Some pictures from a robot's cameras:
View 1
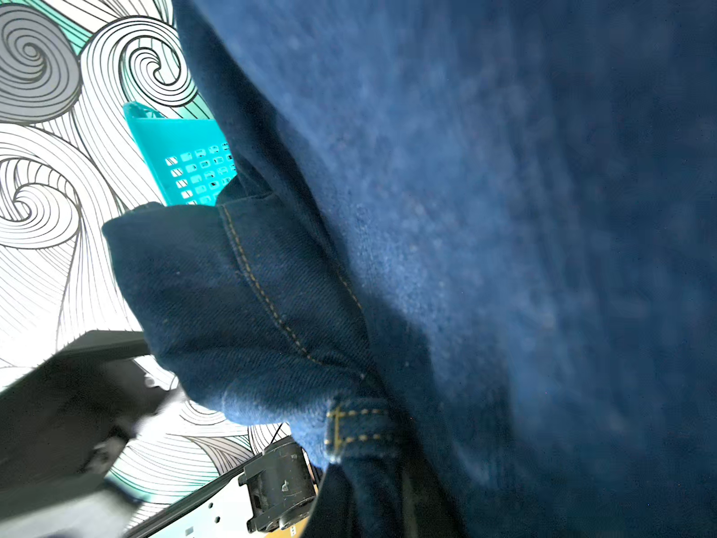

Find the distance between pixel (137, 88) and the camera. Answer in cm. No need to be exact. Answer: Approximately 51cm
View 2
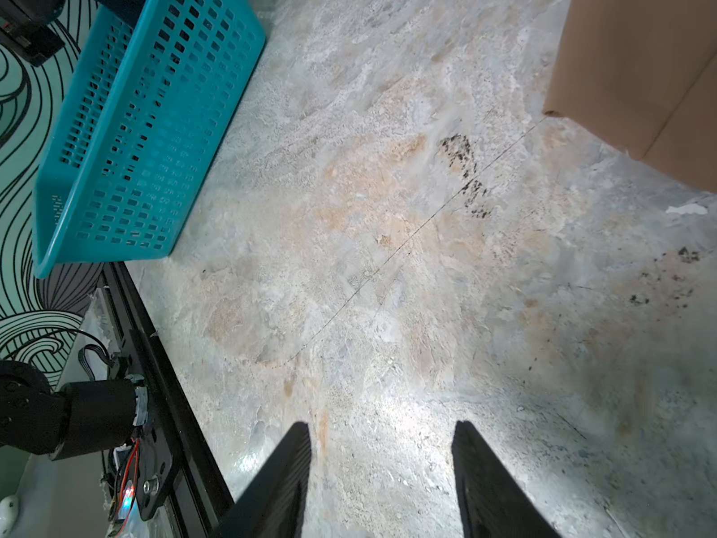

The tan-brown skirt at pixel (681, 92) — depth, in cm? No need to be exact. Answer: Approximately 12cm
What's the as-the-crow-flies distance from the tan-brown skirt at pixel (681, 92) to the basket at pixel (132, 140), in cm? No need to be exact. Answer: Approximately 40cm
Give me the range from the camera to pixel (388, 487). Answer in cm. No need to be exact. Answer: Approximately 16cm
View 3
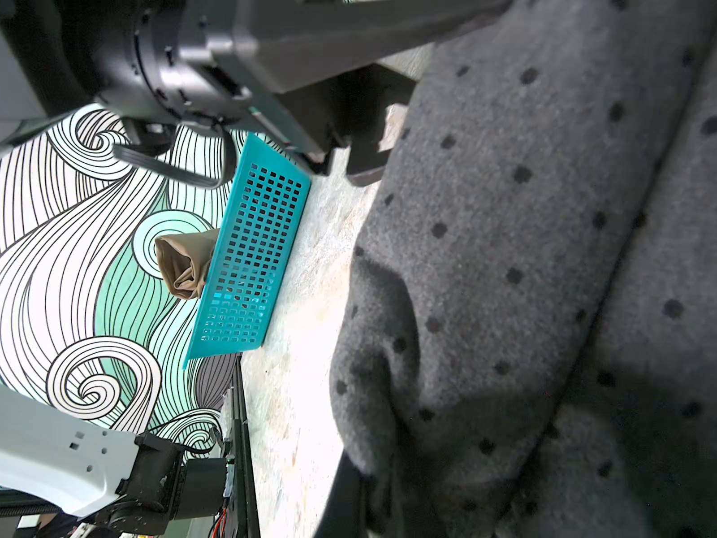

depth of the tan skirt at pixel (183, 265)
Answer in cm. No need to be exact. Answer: Approximately 44cm
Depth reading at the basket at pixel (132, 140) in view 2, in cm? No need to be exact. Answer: Approximately 30cm
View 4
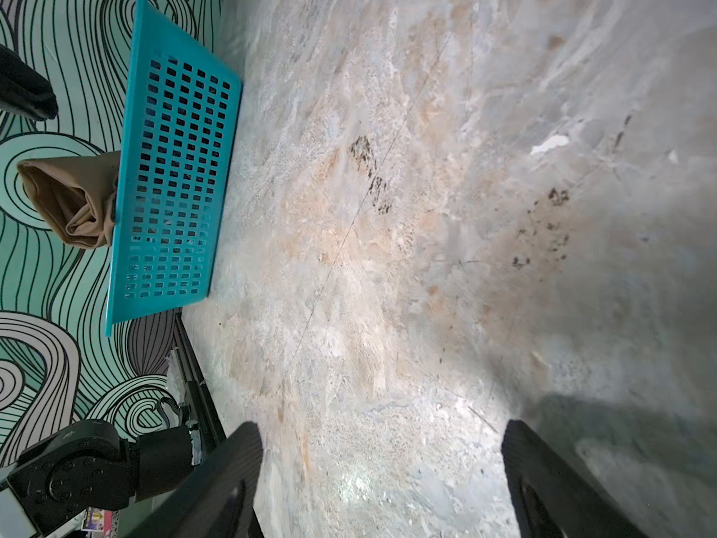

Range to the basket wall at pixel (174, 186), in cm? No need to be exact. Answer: Approximately 35cm
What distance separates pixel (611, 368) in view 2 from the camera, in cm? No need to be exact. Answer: Approximately 12cm
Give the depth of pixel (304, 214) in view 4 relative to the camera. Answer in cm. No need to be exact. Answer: Approximately 23cm
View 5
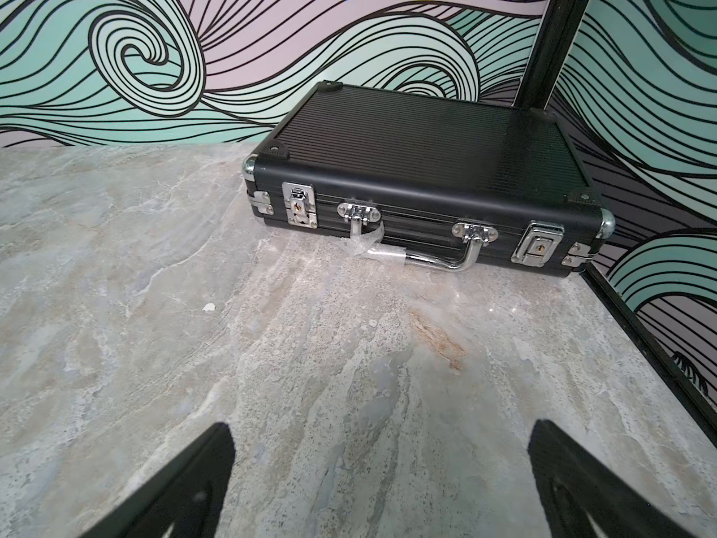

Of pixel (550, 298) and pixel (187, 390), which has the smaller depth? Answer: Pixel (187, 390)
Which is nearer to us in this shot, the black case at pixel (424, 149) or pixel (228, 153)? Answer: The black case at pixel (424, 149)
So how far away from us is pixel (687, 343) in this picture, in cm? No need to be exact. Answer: Approximately 26cm
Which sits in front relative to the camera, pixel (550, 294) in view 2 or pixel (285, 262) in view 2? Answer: Pixel (550, 294) in view 2
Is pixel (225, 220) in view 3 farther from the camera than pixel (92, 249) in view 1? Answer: No
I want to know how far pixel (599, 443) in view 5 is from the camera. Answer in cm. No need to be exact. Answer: Approximately 18cm
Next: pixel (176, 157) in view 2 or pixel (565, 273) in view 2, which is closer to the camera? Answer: Pixel (565, 273) in view 2
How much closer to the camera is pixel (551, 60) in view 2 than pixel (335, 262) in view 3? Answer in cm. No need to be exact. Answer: 13cm
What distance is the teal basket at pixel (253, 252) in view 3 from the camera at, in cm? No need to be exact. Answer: Approximately 43cm
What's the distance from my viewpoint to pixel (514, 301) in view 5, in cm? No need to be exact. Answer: Approximately 25cm
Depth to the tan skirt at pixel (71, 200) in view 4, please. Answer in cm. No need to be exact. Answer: Approximately 33cm
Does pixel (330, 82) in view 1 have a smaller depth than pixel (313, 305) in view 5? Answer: Yes
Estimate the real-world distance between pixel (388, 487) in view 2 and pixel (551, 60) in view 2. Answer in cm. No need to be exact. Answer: Approximately 23cm
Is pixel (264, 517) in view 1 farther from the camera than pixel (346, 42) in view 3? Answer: Yes
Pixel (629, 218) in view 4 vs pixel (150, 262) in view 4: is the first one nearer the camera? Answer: Yes
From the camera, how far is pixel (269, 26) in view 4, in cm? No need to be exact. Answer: Approximately 30cm
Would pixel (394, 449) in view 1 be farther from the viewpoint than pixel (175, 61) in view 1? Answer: No
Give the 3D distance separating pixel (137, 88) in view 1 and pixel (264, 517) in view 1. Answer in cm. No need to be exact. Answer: Approximately 62cm
